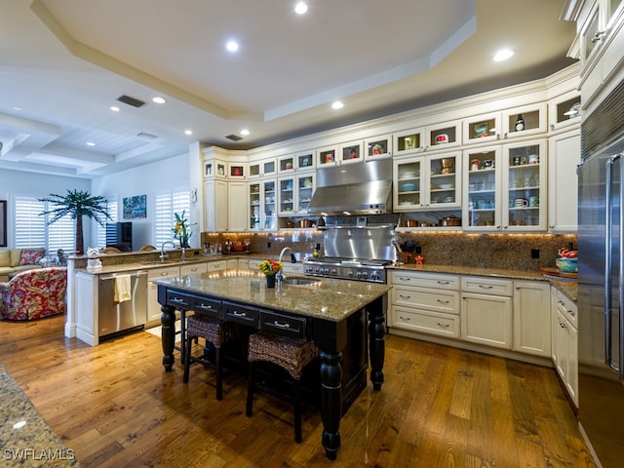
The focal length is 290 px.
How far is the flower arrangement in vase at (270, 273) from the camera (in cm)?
247.7
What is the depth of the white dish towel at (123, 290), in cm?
372.5
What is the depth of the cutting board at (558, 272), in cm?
285.5
